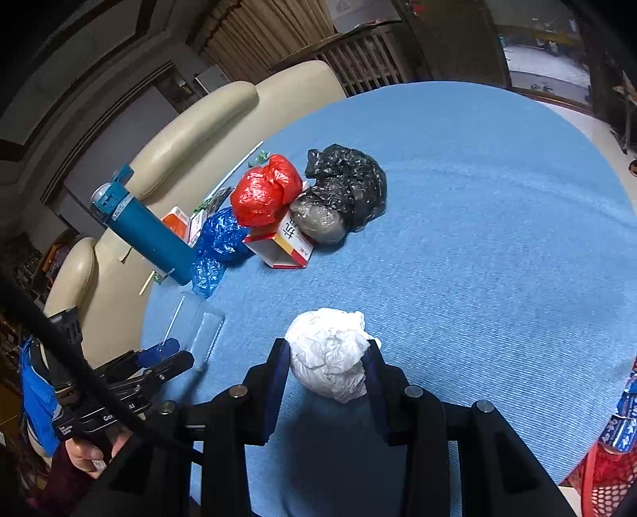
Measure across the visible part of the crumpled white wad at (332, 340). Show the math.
Actual span ≈ 4.5 cm
Edges: (316, 393), (342, 310)
Span in pixels = √((342 − 316)² + (393 − 310)²) = 87 px
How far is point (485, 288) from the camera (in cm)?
14.1
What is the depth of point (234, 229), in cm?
27.1
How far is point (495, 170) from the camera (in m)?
0.186
